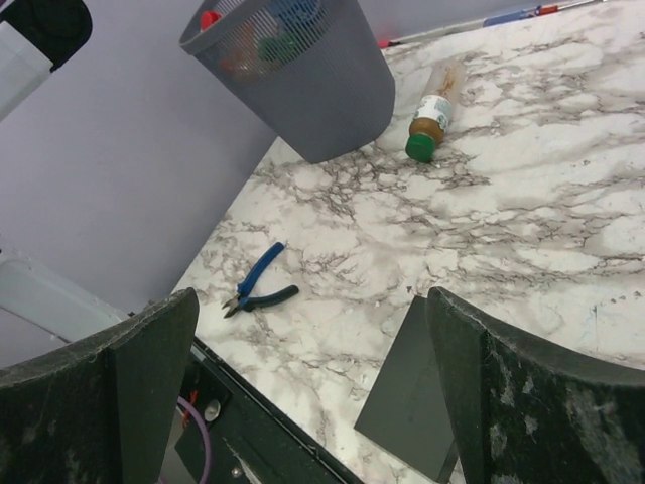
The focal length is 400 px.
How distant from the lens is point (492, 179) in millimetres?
502

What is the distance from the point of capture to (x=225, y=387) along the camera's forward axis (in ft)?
1.881

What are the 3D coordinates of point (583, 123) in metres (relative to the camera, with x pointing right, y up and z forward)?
(0.309, 0.146, 0.468)

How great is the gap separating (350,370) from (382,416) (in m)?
0.087

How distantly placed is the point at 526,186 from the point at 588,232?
3.75 inches

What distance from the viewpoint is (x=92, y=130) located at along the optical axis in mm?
715

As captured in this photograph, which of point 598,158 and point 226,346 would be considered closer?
point 598,158

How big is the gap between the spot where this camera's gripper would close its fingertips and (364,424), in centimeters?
30.8

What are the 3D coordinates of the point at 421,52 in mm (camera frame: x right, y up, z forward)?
(185, 369, 755)

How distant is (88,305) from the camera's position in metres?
0.480

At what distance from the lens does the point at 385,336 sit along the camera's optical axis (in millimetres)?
473

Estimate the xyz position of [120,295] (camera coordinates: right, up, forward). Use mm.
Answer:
(-422, -105, 807)

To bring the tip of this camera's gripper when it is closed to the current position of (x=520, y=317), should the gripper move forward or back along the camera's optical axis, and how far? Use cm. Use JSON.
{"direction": "forward", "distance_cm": 24.5}

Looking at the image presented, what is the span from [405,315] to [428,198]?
0.173m

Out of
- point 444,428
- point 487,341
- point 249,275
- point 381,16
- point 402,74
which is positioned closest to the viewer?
point 487,341

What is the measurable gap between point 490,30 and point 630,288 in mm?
514

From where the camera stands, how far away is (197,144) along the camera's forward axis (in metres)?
0.846

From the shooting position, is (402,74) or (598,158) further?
(402,74)

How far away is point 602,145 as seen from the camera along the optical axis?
0.440m

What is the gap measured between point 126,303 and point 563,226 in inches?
31.17

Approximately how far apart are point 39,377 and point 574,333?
1.330ft

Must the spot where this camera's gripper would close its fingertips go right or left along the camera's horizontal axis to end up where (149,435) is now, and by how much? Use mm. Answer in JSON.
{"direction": "left", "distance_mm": 43}

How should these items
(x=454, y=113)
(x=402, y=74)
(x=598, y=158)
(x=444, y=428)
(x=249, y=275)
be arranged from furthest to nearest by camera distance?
(x=402, y=74) → (x=249, y=275) → (x=454, y=113) → (x=598, y=158) → (x=444, y=428)

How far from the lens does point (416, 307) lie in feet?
1.442

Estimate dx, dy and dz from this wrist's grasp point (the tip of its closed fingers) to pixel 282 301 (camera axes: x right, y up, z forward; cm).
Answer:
(-6.0, -6.8, 46.0)

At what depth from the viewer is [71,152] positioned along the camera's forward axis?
701mm
